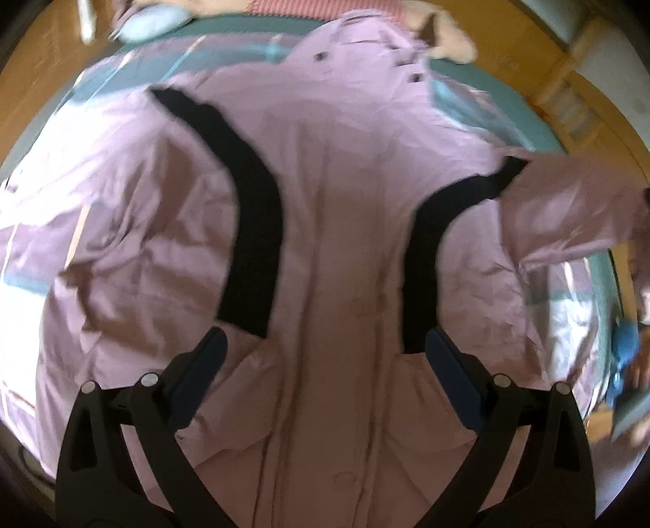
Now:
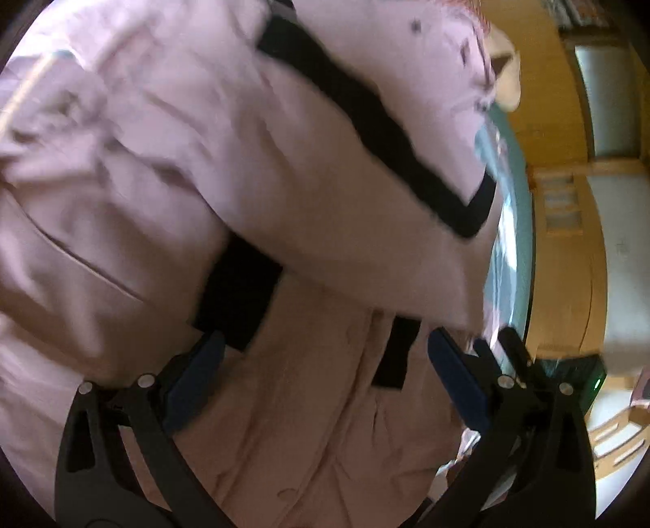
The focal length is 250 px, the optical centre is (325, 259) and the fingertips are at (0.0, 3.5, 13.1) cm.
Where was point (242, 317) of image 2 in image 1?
[255, 310]
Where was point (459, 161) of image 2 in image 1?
[422, 137]
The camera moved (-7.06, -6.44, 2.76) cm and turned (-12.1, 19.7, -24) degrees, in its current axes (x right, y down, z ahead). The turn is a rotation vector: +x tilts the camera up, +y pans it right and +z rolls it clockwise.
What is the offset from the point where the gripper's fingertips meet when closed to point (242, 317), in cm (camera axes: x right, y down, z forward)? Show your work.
Same point in image 1: (255, 310)
Lens distortion: small
Without the rotation = (255, 310) rotated by (12.1, -19.7, 24) degrees = (144, 203)
Parallax in y = 203 - 317 = -114 px
Pixels from centre = 203 - 259 = -56 px
Depth = (focal length * move down - pixels from centre * move ahead) / parallax = (250 * (-6.44) - (-56) * 2.76) / (-114) = (-1610 - (-154.56)) / (-114) = -1455.44 / (-114) = 12.8 cm
Right of the camera ≈ -4.5 cm
Down from the camera ≈ 3.2 cm
From the fingertips = (right, down, depth) - fingertips = (-4.5, 3.2, 12.8) - (0.0, 3.5, 13.1) = (-4.5, -0.3, -0.3) cm
Between the fingers? maybe
